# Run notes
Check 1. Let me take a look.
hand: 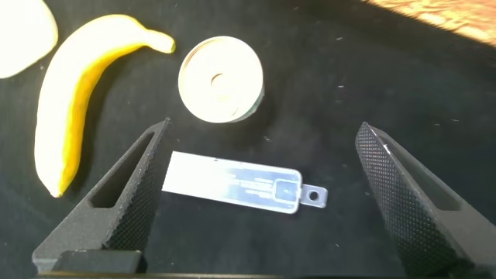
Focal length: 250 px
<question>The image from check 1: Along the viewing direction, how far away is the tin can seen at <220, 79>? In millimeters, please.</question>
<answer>193 mm</answer>
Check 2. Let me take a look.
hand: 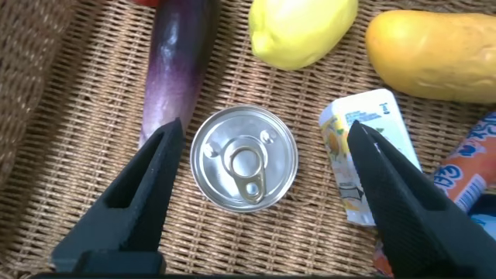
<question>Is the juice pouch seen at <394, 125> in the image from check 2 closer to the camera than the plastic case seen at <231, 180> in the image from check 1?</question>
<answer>Yes</answer>
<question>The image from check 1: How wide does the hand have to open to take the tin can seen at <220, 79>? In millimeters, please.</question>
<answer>65 mm</answer>
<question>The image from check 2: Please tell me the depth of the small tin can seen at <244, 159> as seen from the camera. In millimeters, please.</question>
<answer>151 mm</answer>
